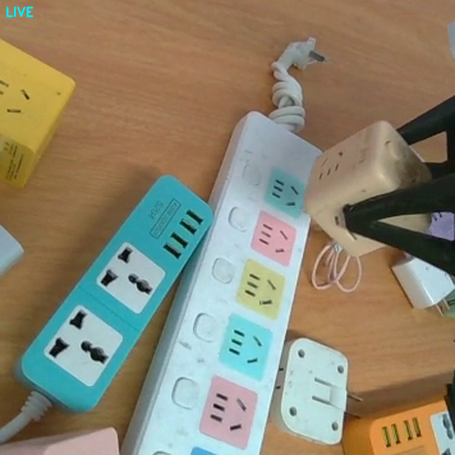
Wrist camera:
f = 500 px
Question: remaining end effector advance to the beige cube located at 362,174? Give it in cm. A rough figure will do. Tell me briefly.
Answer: Roughly 19 cm.

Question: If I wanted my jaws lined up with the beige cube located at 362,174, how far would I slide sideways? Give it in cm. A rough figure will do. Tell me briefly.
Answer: Estimate: 8 cm to the right.

